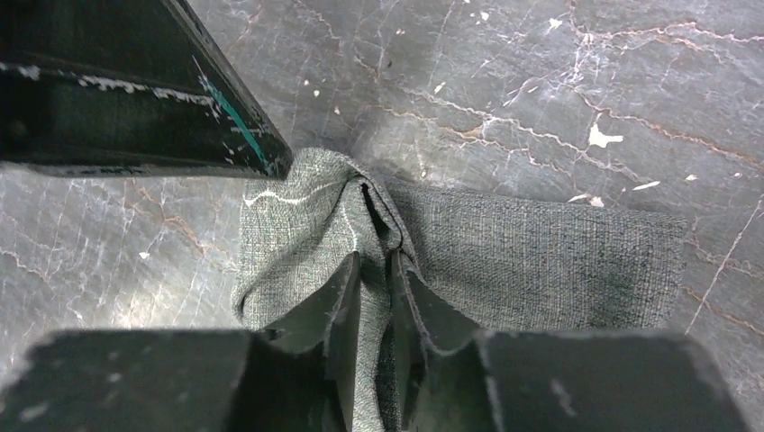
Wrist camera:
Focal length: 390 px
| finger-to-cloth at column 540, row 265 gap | 2.3 in |
